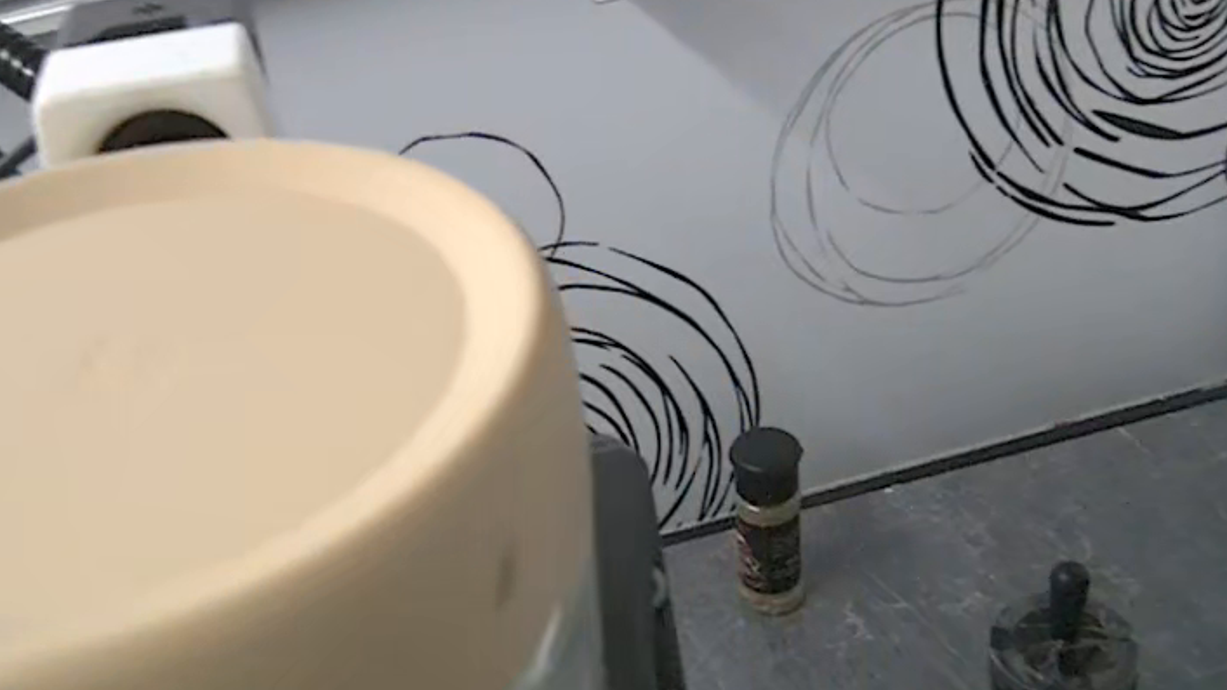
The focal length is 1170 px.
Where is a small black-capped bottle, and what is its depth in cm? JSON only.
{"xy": [767, 451], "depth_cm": 66.2}
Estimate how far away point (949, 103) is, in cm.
73.3
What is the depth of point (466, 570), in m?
0.09
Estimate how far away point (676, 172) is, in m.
0.72
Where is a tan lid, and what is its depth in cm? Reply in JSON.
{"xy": [96, 530], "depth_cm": 8.5}
